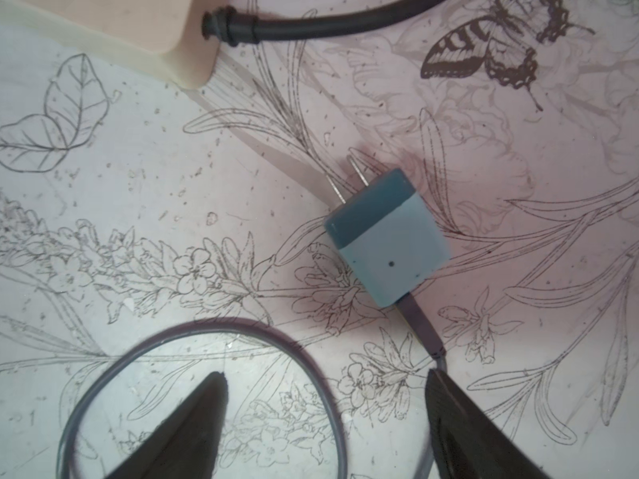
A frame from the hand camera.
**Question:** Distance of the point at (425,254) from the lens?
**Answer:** approximately 116 millimeters

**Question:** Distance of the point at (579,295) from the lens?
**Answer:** approximately 146 millimeters

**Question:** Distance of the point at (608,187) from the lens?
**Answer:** approximately 143 millimeters

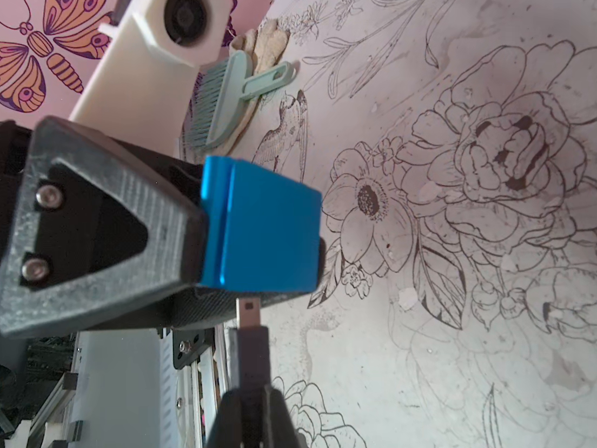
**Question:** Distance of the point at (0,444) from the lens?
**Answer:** approximately 767 millimeters

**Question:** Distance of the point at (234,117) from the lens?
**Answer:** approximately 415 millimeters

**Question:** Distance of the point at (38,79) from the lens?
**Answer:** approximately 512 millimeters

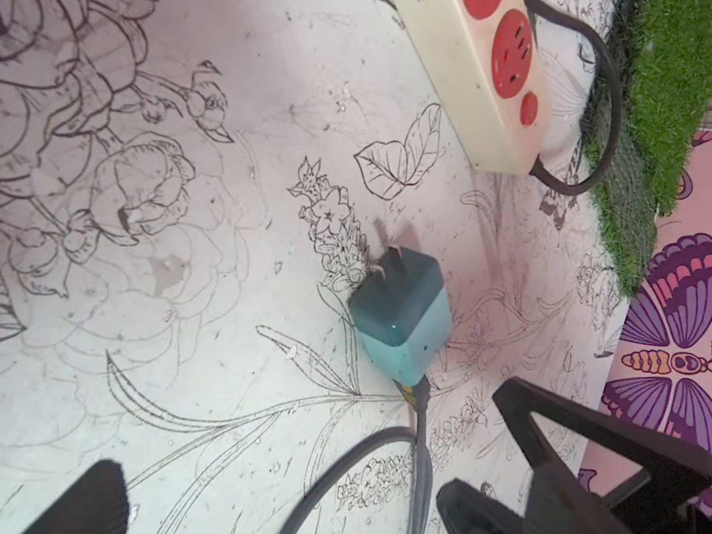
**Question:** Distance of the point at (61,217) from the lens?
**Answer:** approximately 126 millimeters

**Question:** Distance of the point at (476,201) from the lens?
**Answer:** approximately 295 millimeters

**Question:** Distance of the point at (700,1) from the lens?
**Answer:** approximately 499 millimeters

